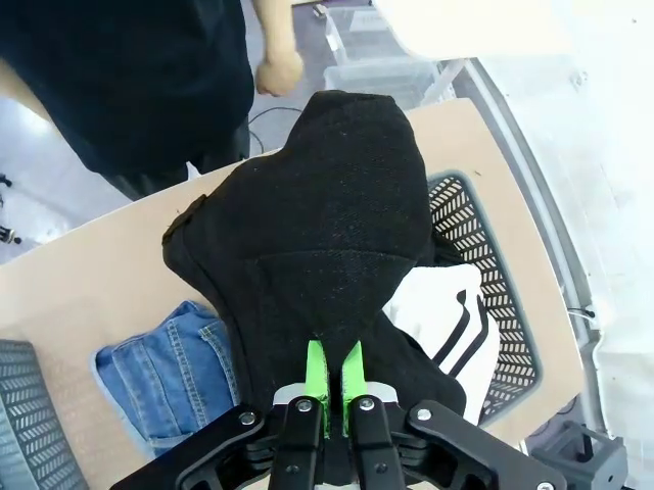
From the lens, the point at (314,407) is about 103mm away.
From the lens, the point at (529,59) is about 1409mm away.
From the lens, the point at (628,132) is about 1051mm away.
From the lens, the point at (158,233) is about 482mm away.
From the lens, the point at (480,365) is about 329mm away.
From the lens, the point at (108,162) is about 523mm away.
